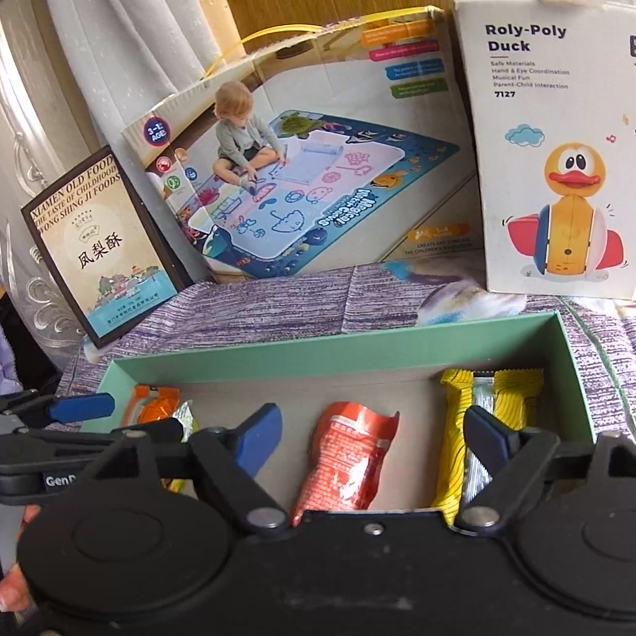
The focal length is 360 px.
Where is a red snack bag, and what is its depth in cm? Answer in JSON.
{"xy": [351, 440], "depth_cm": 22.9}
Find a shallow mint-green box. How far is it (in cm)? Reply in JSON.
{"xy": [391, 370], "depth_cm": 25.4}
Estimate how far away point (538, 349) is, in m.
0.22
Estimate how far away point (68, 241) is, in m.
0.33
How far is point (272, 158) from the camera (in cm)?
28.9
